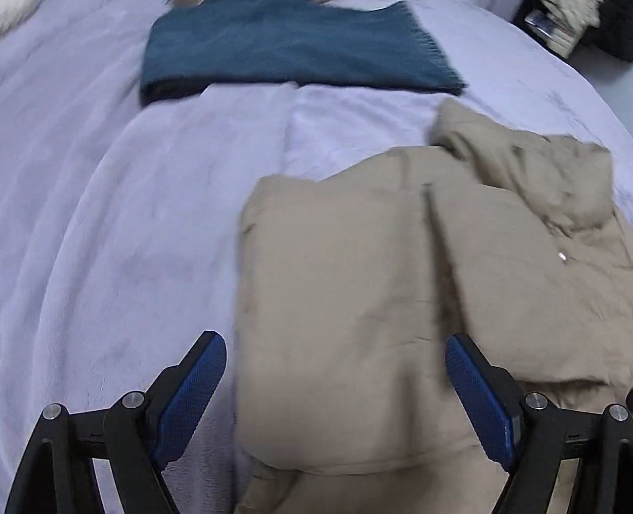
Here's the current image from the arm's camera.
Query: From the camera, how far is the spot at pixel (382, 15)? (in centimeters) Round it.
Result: 39 centimeters.
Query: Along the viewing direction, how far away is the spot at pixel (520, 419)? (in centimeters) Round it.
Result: 6 centimeters.
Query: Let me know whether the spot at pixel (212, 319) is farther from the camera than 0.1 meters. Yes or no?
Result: Yes.
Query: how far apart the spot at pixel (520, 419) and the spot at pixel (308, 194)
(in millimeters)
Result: 172 millimeters.
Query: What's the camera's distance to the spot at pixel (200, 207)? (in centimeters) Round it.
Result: 22 centimeters.
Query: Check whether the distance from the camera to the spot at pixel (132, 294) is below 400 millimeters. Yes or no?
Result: Yes.
